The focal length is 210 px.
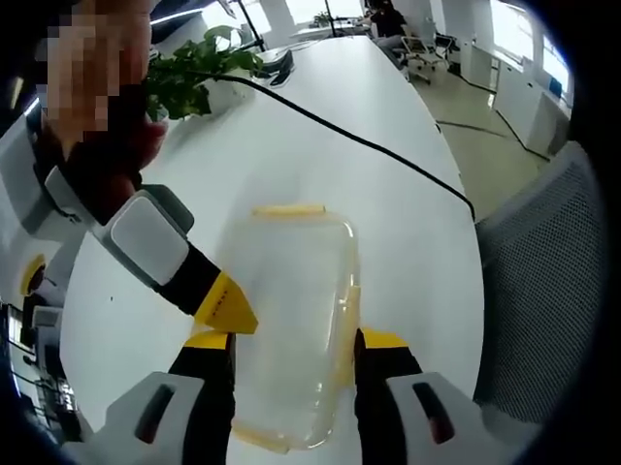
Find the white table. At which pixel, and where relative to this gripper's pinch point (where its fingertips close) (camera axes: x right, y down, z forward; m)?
[388,213], offset (0.100, -0.074, 0.099)

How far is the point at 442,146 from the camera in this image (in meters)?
0.25

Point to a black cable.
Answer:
(369,144)

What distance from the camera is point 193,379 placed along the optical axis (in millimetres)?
52

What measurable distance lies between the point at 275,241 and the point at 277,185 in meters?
0.09

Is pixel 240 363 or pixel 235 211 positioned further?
pixel 235 211

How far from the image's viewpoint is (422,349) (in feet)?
0.48

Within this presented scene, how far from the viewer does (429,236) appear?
197mm

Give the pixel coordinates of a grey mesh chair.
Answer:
[543, 282]

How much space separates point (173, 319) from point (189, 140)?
0.49 metres

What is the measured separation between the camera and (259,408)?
0.15 metres

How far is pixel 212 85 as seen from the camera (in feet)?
1.37

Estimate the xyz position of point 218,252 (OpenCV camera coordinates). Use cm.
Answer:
(-11.4, 2.4, 25.7)

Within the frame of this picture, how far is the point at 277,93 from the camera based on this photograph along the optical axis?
48.0 centimetres

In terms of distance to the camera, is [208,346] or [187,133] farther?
[187,133]

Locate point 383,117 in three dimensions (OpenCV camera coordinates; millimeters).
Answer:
(147, -216, 317)

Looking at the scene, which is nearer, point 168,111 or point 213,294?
point 213,294

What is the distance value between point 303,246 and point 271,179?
5.00 inches

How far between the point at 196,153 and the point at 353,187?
39.1cm

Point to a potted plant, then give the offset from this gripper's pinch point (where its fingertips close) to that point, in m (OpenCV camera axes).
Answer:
(194,83), offset (-0.281, -0.439, 0.242)

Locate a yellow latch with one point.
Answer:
[289, 207]

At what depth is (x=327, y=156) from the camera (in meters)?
0.29

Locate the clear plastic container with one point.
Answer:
(291, 321)
